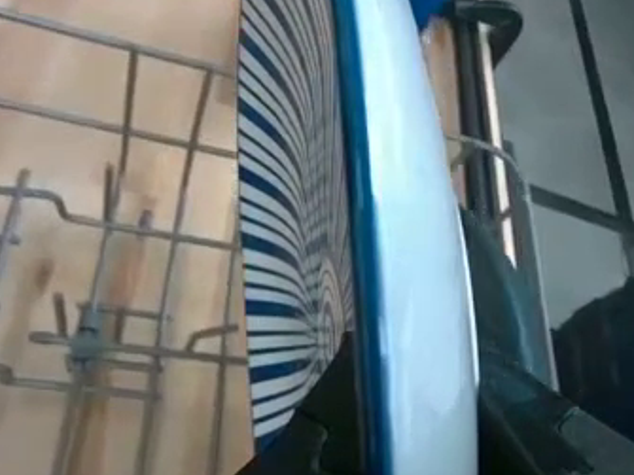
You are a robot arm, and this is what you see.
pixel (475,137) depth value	523 millimetres
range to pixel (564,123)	2045 millimetres
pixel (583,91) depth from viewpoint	2197 millimetres
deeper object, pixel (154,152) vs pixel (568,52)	Pixel (568,52)
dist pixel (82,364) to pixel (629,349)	1148 millimetres
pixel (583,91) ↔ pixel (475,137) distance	1928 millimetres
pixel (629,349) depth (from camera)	1184 millimetres
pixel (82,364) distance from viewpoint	332 millimetres
